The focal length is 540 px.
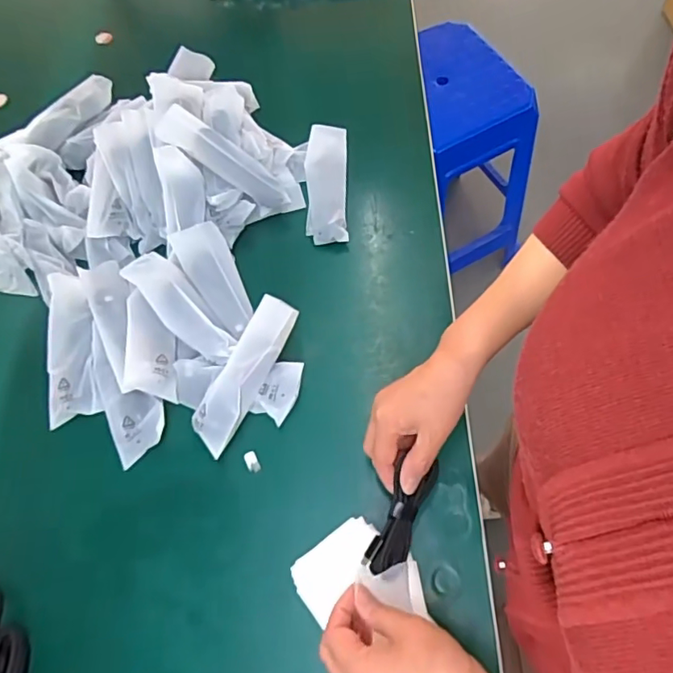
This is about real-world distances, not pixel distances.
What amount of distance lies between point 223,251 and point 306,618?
0.377 meters

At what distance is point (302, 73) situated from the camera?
1.058 meters

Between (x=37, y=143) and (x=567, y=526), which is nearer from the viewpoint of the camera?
(x=567, y=526)

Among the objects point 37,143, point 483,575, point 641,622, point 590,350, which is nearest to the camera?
point 641,622

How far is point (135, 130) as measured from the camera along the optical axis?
64.3 cm

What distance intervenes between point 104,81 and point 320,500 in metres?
0.583

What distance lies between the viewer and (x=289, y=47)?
0.996 m

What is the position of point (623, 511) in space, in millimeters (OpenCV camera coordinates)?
(110, 66, 198)

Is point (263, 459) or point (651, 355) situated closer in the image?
point (651, 355)

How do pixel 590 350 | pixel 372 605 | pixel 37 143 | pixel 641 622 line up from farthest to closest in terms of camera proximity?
pixel 37 143, pixel 372 605, pixel 590 350, pixel 641 622

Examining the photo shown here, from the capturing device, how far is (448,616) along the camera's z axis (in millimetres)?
477

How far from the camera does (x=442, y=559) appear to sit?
19.64 inches

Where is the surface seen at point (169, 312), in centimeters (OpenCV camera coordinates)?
(-16.7, -2.8, 57.5)

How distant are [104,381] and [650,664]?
1.698ft

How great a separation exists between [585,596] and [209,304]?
0.460m

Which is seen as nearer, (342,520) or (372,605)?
(372,605)

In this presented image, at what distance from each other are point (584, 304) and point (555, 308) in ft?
0.059

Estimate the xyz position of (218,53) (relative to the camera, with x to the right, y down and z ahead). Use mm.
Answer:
(-211, -523, 982)

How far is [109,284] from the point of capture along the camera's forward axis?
612mm

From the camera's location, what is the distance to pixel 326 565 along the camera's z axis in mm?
498

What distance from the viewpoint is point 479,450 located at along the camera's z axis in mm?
854

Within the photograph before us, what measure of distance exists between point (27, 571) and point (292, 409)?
0.878 feet

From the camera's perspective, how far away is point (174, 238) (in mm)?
600
